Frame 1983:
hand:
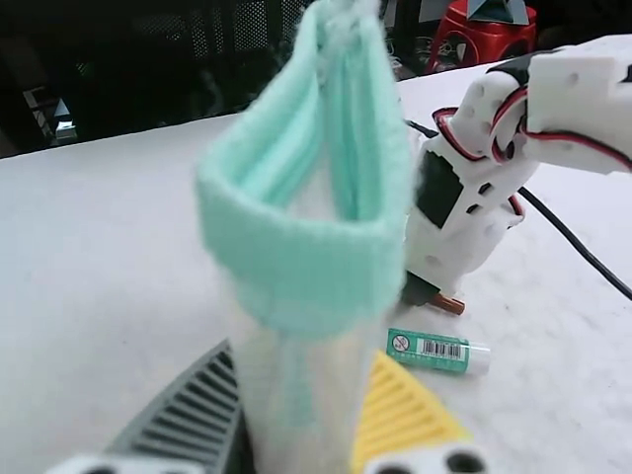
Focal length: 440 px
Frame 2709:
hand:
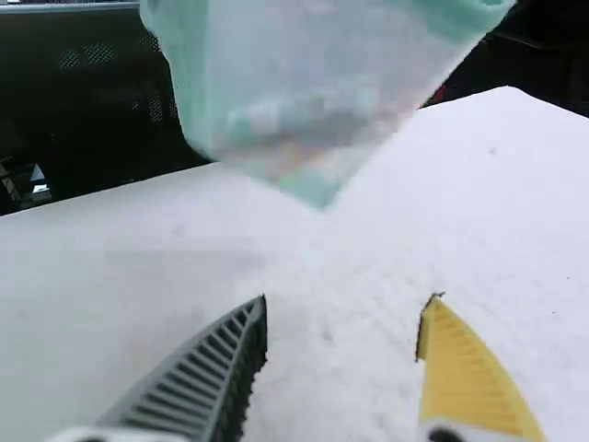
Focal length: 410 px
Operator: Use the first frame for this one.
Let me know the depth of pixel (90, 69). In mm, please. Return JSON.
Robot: {"answer_mm": 536}
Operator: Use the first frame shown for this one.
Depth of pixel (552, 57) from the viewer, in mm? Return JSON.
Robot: {"answer_mm": 161}
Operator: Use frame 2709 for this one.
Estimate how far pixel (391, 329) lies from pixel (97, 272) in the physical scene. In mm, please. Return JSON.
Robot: {"answer_mm": 270}
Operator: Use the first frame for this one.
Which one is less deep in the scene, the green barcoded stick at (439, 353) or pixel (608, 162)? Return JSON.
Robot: {"answer": "pixel (608, 162)"}
